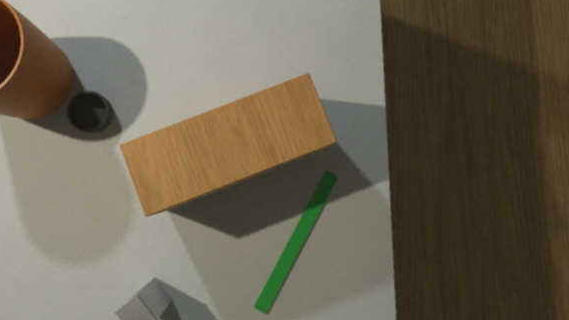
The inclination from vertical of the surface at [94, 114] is 90 degrees.
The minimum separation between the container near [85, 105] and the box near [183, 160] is 60 millimetres.
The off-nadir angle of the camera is 6 degrees.
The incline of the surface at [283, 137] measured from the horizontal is 0 degrees.
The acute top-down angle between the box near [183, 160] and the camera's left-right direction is 22 degrees.
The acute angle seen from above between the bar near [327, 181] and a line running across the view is 62 degrees.
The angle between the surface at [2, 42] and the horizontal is 85 degrees.
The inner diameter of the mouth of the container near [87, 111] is 45 millimetres.
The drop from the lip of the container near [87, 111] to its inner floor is 16 millimetres.
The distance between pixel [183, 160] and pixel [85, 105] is 195 millimetres.
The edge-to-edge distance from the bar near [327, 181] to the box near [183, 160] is 25 millimetres.
